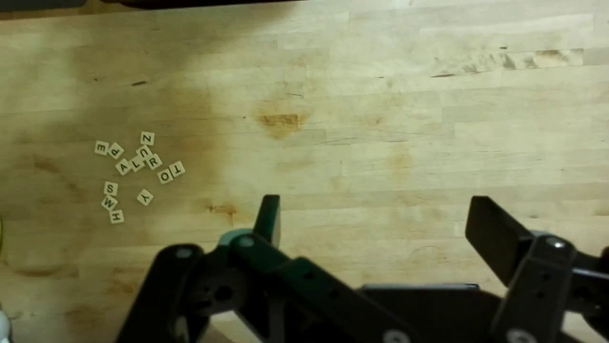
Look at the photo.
Which sits closer to the camera, pixel (117, 265) or pixel (562, 249), in this frame? Use a full sentence.

Looking at pixel (117, 265) and pixel (562, 249), the camera sits closer to pixel (562, 249).

Which one's further back, pixel (389, 289) or pixel (284, 70)? Use a full sentence.

As for pixel (389, 289) and pixel (284, 70), the farther away is pixel (284, 70).

How far is pixel (397, 215) located from pixel (517, 41), in cm? Use a full sentence.

Measured point to point, pixel (397, 215) and pixel (517, 41) are 29.1 cm apart.

Where along the depth axis is pixel (517, 41), counting from the camera, in cm? Use a full sentence.

The z-distance from the camera to pixel (517, 41) is 48.2 cm.

Please estimate how far pixel (389, 289) lies from pixel (117, 265). I need it in cm. Use a full sentence.

From pixel (389, 289) to pixel (117, 265) it is 55.3 cm.

Can you tell how far pixel (397, 215) is from the camera, in cm? Use a full sentence.

The depth at pixel (397, 215) is 50.6 cm.

Depth reading at pixel (163, 45), in cm? Use a full sentence.

The camera is separated from pixel (163, 45) by 51.6 cm.

